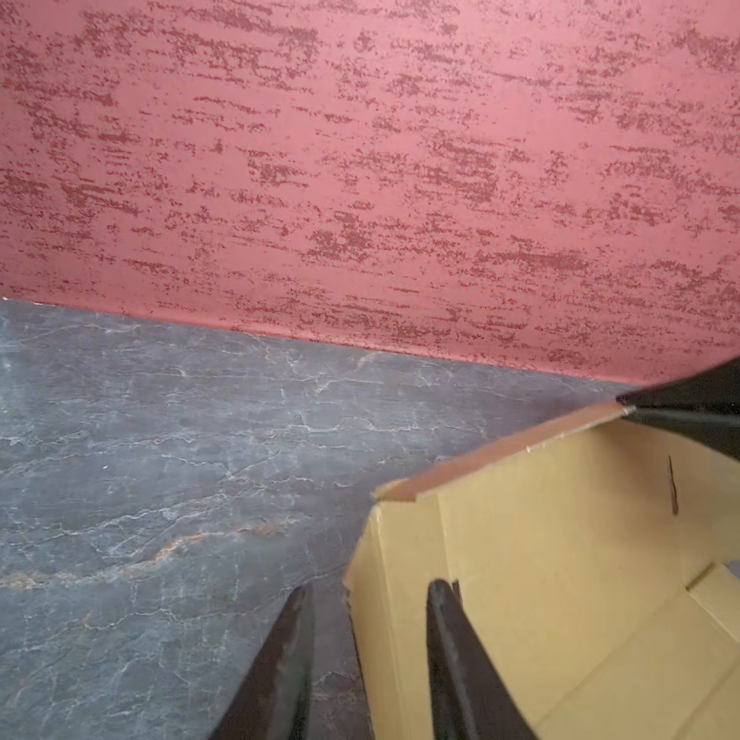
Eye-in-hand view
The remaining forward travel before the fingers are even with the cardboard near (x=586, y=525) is 3.5 inches.
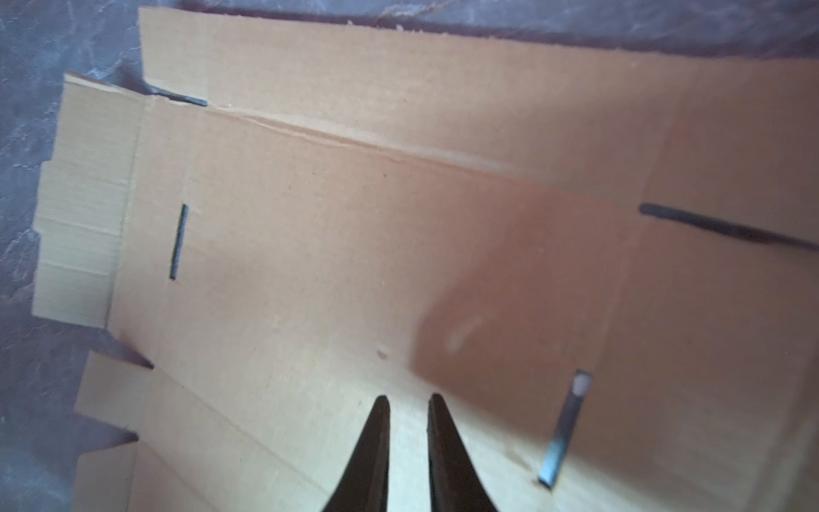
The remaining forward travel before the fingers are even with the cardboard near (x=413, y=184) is 1.7 inches.
